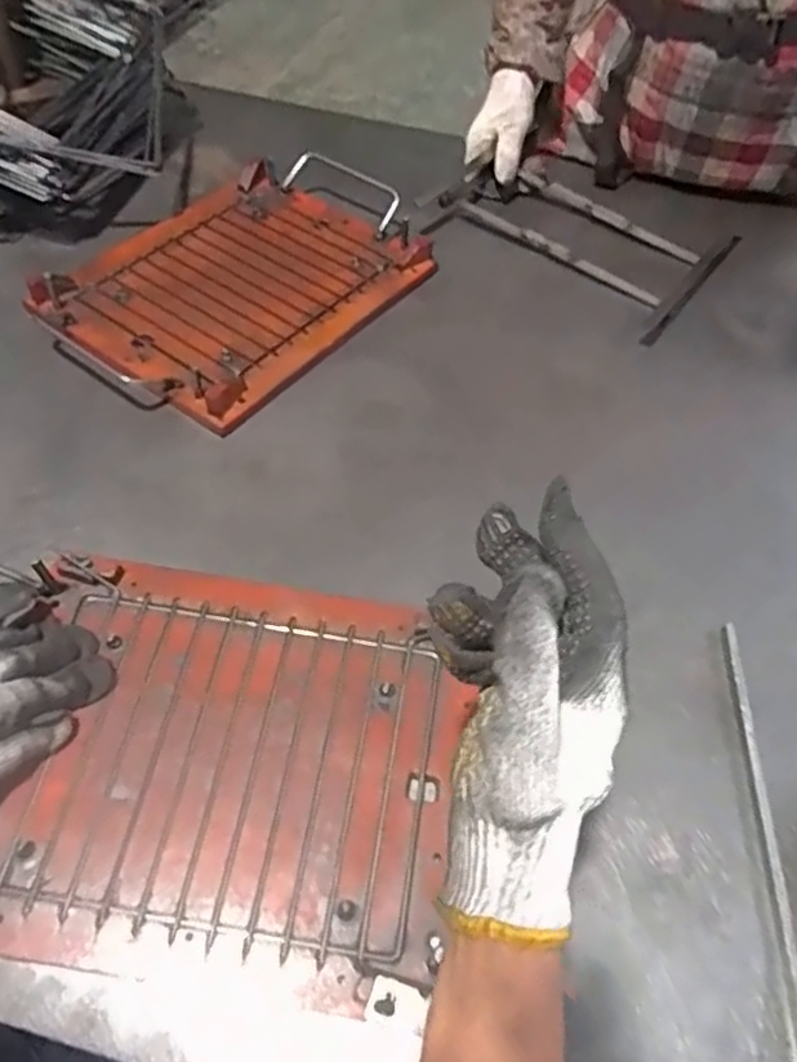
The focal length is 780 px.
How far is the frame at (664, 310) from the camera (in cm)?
83.1
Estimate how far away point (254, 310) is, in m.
0.728
